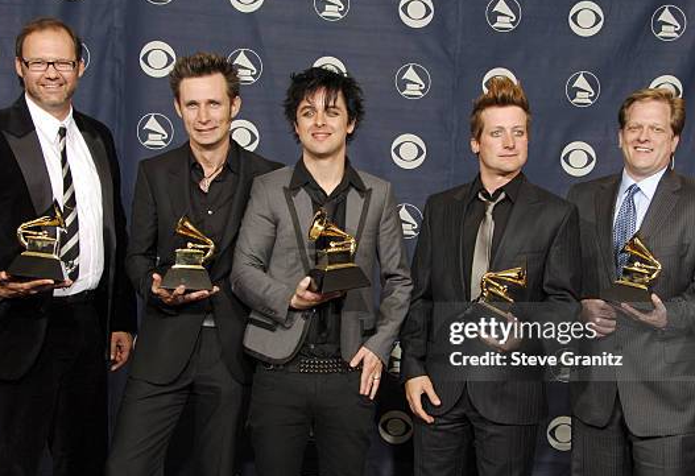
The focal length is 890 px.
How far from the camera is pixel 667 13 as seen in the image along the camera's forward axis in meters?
3.92

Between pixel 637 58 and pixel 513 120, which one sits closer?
pixel 513 120

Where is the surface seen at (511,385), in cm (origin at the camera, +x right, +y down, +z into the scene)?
(52, 47, 283)

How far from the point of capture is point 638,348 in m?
2.83

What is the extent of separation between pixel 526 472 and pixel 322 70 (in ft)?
4.89

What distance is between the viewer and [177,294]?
276cm

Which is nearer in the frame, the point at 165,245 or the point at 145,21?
the point at 165,245

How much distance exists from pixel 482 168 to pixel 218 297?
0.99m

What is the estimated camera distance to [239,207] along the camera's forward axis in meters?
3.01

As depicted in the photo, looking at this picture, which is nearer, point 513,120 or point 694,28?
point 513,120

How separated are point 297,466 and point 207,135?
1.13 meters

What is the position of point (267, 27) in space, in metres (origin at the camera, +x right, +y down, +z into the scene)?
(-0.35, -0.93, 3.91)

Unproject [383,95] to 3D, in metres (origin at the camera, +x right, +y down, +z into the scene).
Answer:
(0.16, -0.63, 3.93)

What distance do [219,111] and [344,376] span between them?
976mm

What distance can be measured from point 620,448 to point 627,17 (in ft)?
6.58

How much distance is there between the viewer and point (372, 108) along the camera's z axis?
12.9 feet

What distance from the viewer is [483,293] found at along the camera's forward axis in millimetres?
2765

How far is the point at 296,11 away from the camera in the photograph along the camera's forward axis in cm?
392

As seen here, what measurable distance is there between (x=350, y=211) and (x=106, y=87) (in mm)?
1529

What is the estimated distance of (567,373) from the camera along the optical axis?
9.97ft

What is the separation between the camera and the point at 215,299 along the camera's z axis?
116 inches
